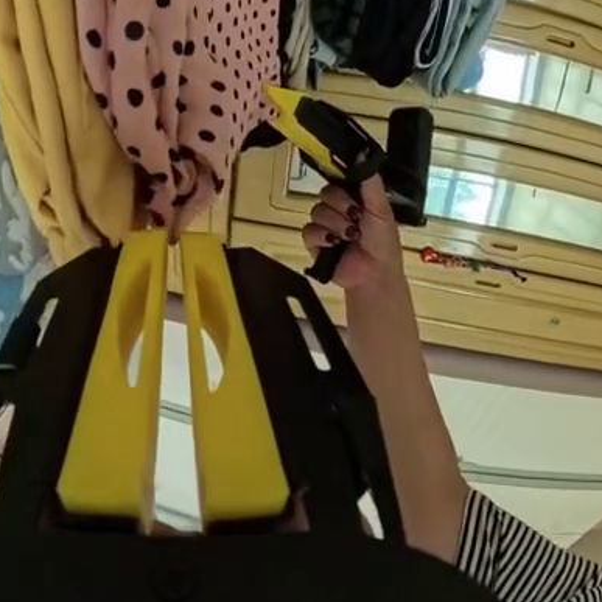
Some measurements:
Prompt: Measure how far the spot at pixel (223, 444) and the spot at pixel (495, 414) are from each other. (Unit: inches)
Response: roughly 78.4 inches

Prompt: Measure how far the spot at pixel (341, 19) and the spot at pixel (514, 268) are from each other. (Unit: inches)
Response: roughly 49.1 inches

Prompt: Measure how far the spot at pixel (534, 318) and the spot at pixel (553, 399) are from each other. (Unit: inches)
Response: roughly 16.1 inches

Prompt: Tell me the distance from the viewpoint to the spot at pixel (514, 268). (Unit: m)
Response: roughly 1.514 metres

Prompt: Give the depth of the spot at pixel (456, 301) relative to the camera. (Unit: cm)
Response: roughly 161.5 centimetres

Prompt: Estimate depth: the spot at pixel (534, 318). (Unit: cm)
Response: roughly 160.8 centimetres

